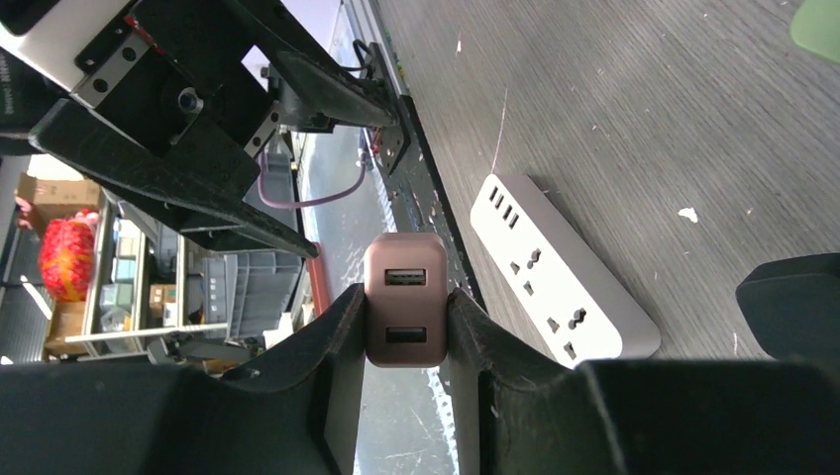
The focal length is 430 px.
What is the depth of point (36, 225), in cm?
356.1
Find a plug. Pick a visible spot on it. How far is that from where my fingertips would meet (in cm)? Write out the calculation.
Where the fingertips would meet: pixel (406, 294), depth ≈ 14.9 cm
Plug: pixel (403, 259), depth ≈ 12.8 cm
Ahead = object depth − fingertip depth = 12.8 − 14.9 = -2.1 cm
Right of the fingertips ≈ 0.0 cm
Down from the fingertips ≈ -1.3 cm
Straight-line distance = √(ahead² + right² + down²) = √((-2.1)² + 0.0² + (-1.3)²) = 2.5 cm
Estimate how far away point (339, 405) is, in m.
0.087
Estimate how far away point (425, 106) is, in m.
0.479
